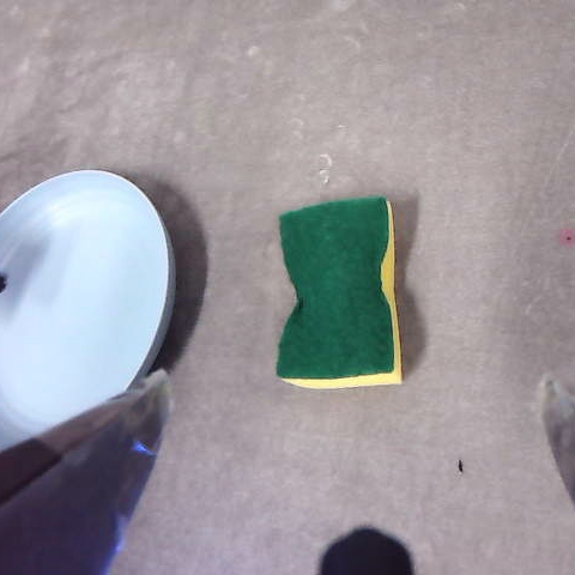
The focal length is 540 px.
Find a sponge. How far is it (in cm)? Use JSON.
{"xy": [339, 342], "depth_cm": 28.7}
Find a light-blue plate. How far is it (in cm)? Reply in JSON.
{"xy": [76, 328], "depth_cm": 38.5}
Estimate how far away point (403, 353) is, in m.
0.31
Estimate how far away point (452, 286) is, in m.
0.31
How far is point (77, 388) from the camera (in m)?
0.37
